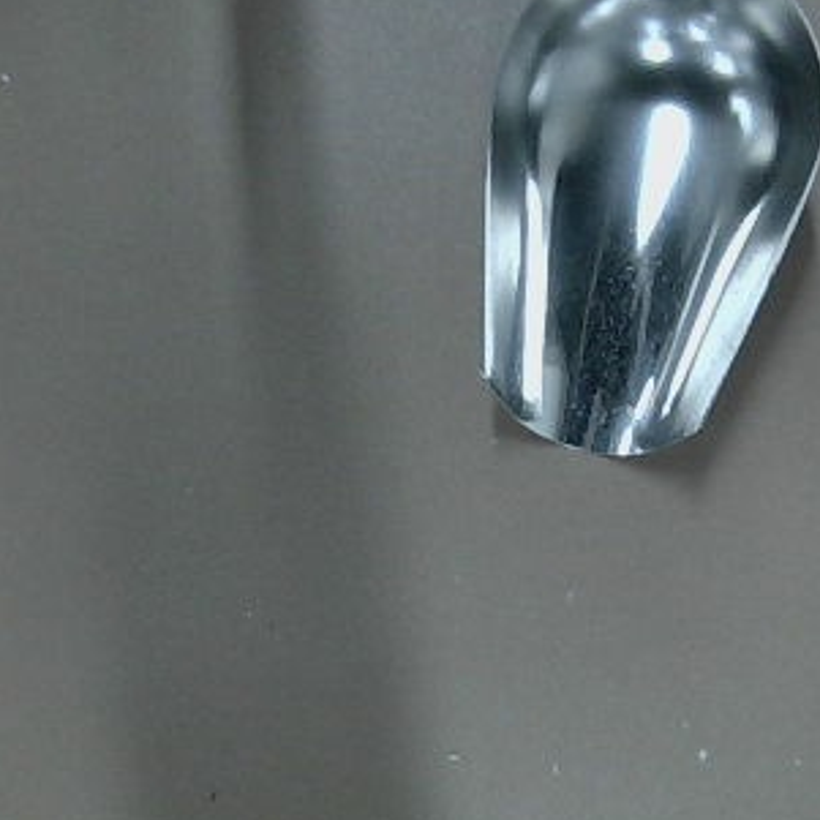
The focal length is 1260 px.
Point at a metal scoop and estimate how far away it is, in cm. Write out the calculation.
Location: (660, 93)
Edge pixels: (490, 137), (813, 169)
Apparent size = √((813 − 490)² + (169 − 137)²) = 325 px
True size ≈ 9.5 cm
Distance from the camera = focal length × true size / apparent size = 1260 × 9.5 / 325 = 36.8 cm
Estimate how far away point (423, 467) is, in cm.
40.2
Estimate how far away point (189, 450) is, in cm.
40.3
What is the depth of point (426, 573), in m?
0.40
